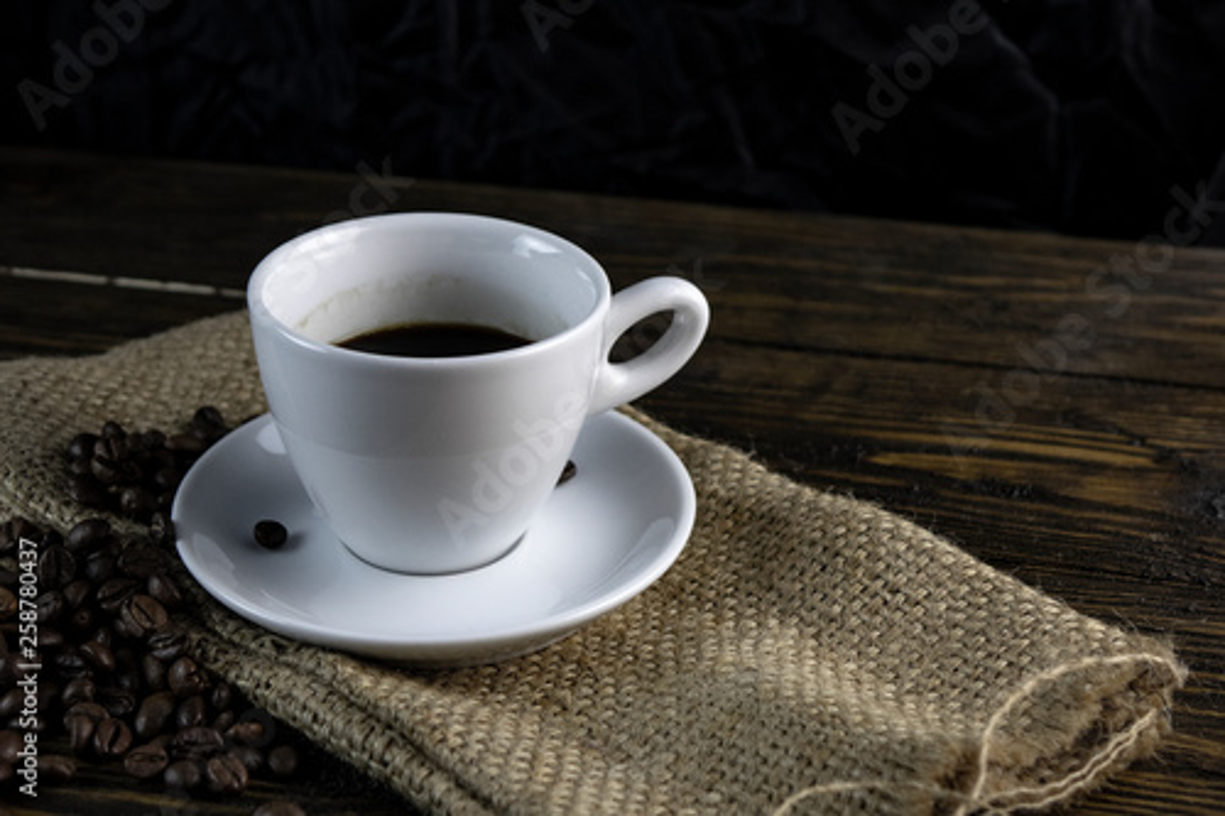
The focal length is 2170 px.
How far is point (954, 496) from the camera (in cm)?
61.8
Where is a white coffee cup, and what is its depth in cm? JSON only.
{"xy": [464, 410], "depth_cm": 50.9}
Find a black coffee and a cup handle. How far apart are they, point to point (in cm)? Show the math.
Black coffee: at (434, 341), depth: about 57.3 cm
Cup handle: at (662, 349), depth: about 56.4 cm
Gap across the image: about 6.0 cm
Depth gap = 57.3 - 56.4 = 0.9 cm
Distance = sqrt(gap across the image^2 + depth gap^2) = sqrt(6.0^2 + 0.9^2) = 6.1 cm
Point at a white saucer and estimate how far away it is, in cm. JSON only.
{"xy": [454, 608], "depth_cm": 52.9}
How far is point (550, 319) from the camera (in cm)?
56.4
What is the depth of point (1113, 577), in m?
0.58
